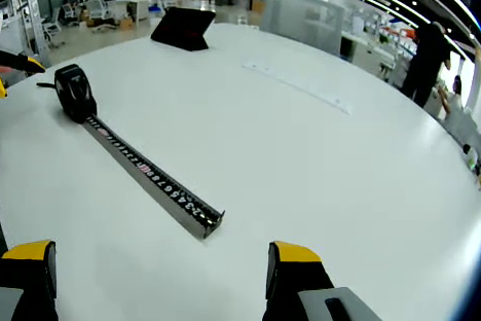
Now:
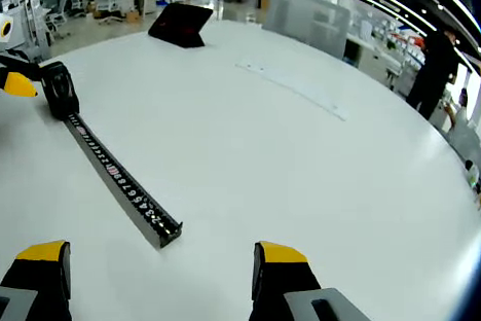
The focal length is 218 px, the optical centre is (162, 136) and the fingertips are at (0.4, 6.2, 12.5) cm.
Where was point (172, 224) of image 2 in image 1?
[213, 214]
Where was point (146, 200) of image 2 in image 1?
[183, 194]
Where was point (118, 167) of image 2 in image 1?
[149, 165]
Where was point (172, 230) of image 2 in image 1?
[214, 220]
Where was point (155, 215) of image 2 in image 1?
[195, 207]
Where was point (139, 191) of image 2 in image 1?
[175, 186]
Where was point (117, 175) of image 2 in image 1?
[150, 172]
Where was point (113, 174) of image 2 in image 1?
[146, 172]
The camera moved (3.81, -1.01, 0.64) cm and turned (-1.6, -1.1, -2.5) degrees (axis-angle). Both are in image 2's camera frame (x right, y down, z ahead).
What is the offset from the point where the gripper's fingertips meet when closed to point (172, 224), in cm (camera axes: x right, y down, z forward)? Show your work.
Match in image 1: (213, 214)
Lens distortion: small
Without the rotation = (213, 214) rotated by (1.6, 1.1, 2.5) degrees = (214, 210)
Disparity in x = 214 - 172 = 42 px
Pixels from centre = 214 - 162 = 52 px
Depth = (focal length * move right - pixels from centre * move ahead) / disparity = (218 * 3.81 - 52 * 0.64) / 42 = (830.58 - 33.28) / 42 = 797.3 / 42 = 19.0 cm
Right of the camera ~ 0.9 cm
Down from the camera ~ 8.1 cm
Offset = (right, down, depth) - fingertips = (0.9, 8.1, 19.0) - (0.4, 6.2, 12.5) = (0.5, 1.9, 6.5) cm
Between the fingers? no
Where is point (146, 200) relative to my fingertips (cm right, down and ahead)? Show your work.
Match in image 1: (183, 194)
Lens distortion: small
Without the rotation = (183, 194) rotated by (1.6, 1.1, 2.5) degrees = (185, 189)
Disparity in x = 185 - 146 = 39 px
Pixels from centre = 185 - 162 = 23 px
Depth = (focal length * move right - pixels from centre * move ahead) / disparity = (218 * 3.81 - 23 * 0.64) / 39 = (830.58 - 14.72) / 39 = 815.86 / 39 = 20.9 cm
Right of the camera ~ -1.6 cm
Down from the camera ~ 6.3 cm
Offset = (right, down, depth) - fingertips = (-1.6, 6.3, 20.9) - (0.4, 6.2, 12.5) = (-2.0, 0.1, 8.4) cm
Between the fingers? no
